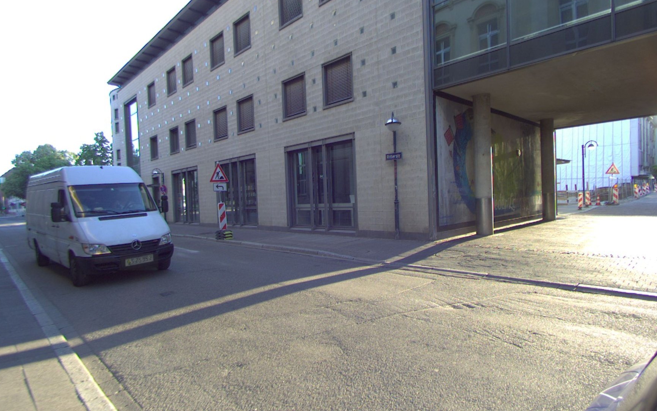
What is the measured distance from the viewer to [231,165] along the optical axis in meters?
18.6

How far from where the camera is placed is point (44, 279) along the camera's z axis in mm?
8212

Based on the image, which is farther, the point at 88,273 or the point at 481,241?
the point at 481,241

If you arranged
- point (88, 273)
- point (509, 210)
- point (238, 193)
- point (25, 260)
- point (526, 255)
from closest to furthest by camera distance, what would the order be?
1. point (88, 273)
2. point (526, 255)
3. point (25, 260)
4. point (509, 210)
5. point (238, 193)

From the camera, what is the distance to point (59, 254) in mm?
8031

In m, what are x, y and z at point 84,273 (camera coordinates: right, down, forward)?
(-4.76, 1.28, 7.09)

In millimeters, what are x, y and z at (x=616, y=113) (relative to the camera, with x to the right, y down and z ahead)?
(12372, -3814, 16783)

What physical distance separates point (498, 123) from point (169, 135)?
63.2ft

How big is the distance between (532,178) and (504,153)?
131 inches

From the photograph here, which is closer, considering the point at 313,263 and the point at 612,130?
the point at 313,263

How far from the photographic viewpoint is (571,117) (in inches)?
673

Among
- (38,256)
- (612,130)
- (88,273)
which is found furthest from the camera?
(612,130)

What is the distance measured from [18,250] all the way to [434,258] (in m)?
15.6

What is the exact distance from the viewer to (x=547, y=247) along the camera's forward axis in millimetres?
8878

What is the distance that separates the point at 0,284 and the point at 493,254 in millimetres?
10684

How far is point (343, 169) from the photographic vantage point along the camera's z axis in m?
22.4

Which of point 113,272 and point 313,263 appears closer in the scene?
point 113,272

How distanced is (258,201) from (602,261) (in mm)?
12773

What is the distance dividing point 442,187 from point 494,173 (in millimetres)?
3795

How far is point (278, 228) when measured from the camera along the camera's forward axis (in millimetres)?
16026

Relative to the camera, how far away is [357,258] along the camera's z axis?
9.48 metres

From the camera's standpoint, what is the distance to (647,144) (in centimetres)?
7150

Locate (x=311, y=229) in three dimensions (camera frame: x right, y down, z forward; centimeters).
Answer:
(-67, 91, 1454)
